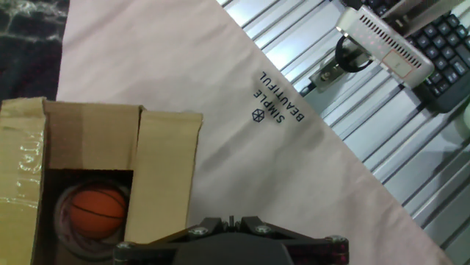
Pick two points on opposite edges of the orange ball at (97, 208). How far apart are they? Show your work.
True span: about 5.7 cm
Edge pixels: (92, 238), (102, 185)
Span in the image = sqrt((102 - 92)^2 + (238 - 185)^2) = 54 px
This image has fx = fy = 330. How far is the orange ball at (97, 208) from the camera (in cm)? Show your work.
Depth = focal length * true span / span in the image = 330 * 5.7 / 54 = 34.8 cm
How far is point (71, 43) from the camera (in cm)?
42.6
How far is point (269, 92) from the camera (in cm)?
44.5
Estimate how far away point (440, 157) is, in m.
0.465
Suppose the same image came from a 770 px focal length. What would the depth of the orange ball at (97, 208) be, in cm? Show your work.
Depth = focal length * true span / span in the image = 770 * 5.7 / 54 = 81.3 cm
